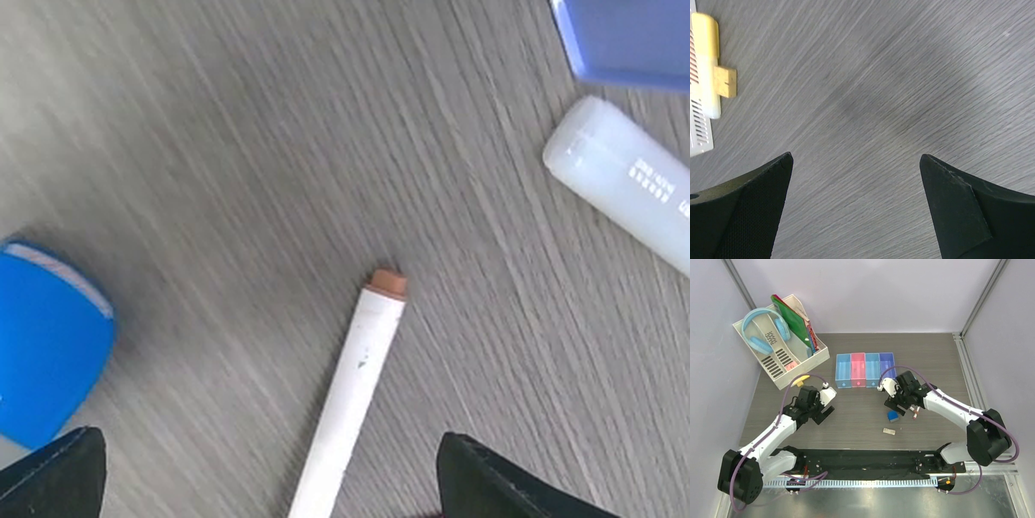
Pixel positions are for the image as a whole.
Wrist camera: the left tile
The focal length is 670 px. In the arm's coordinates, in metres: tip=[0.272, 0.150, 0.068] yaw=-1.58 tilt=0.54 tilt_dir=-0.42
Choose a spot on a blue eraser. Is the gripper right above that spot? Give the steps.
Blue eraser: pixel (0, 366)
Where the gripper would land: (229, 352)
Error right in the picture: about -0.059 m
Error up in the picture: about 0.010 m, after correcting for the viewing angle (in raw pixels, the point is below the landing spot)
Picture right, in the arm's axes = (cos(yaw), sin(yaw)) = (cos(-1.58), sin(-1.58)) = (-0.009, -1.000)
Picture up, in the arm's axes = (-sin(yaw), cos(yaw)) = (1.000, -0.009)
Move = error right * picture right + error up * picture up = -0.059 * (-0.009, -1.000) + 0.010 * (1.000, -0.009) = (0.011, 0.059) m
Goal = tip + move = (0.272, 0.150) + (0.011, 0.059) = (0.283, 0.209) m
Distance to move = sqrt(0.011^2 + 0.059^2) = 0.060 m
Lined up (within 0.02 m)? 0.060 >= 0.02, so no
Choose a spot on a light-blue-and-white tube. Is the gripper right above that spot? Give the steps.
Light-blue-and-white tube: pixel (681, 213)
Where the gripper would land: (229, 352)
Error right in the picture: about 0.133 m
Error up in the picture: about 0.039 m
Picture right, in the arm's axes = (cos(yaw), sin(yaw)) = (cos(-1.58), sin(-1.58)) = (-0.009, -1.000)
Picture up, in the arm's axes = (-sin(yaw), cos(yaw)) = (1.000, -0.009)
Move = error right * picture right + error up * picture up = 0.133 * (-0.009, -1.000) + 0.039 * (1.000, -0.009) = (0.038, -0.133) m
Goal = tip + move = (0.272, 0.150) + (0.038, -0.133) = (0.310, 0.017) m
Distance to move = sqrt(0.038^2 + (-0.133)^2) = 0.138 m
Lined up (within 0.02 m)? 0.138 >= 0.02, so no
